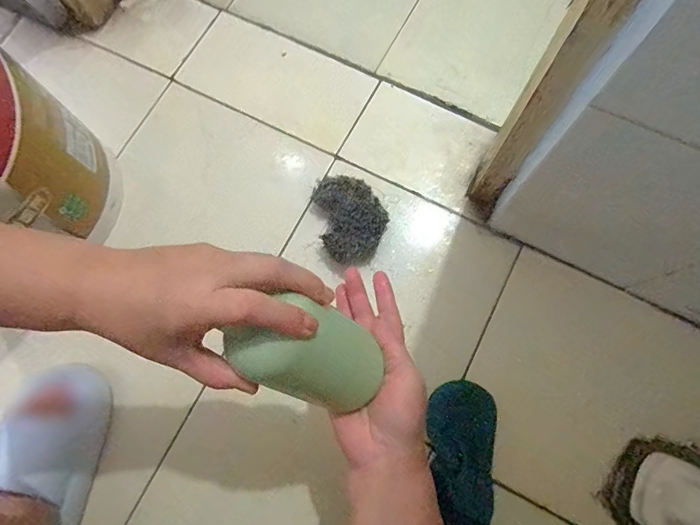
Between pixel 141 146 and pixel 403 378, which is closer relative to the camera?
pixel 403 378

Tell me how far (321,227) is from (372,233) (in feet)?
0.265

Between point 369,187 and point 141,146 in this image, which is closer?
point 369,187

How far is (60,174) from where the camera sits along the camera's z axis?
0.491 m

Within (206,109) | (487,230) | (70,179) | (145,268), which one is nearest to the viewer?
(145,268)

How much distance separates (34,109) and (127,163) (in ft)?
0.609

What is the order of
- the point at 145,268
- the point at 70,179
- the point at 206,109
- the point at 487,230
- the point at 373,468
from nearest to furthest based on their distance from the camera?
the point at 145,268, the point at 373,468, the point at 70,179, the point at 487,230, the point at 206,109

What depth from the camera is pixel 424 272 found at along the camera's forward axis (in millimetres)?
579

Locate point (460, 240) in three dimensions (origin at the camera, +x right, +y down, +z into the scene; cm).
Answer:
(16.1, -3.2, 59.4)

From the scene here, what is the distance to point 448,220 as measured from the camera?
58.9 centimetres

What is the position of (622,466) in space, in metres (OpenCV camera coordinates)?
(0.345, 0.258, 0.514)

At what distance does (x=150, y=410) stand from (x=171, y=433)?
0.133 ft

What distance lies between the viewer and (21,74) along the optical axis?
1.447 ft

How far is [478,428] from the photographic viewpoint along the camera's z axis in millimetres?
510

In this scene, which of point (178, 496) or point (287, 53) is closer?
point (178, 496)

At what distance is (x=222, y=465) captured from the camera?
540mm

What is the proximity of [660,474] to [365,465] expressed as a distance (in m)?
0.395

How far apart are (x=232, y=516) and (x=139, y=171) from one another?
498 millimetres

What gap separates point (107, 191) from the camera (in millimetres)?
585

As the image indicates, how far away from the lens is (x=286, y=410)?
0.544 meters

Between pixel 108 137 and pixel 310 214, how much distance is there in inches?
13.39

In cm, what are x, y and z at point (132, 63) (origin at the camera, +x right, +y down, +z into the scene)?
(-35.9, -32.9, 68.6)

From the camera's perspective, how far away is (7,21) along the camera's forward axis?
703mm
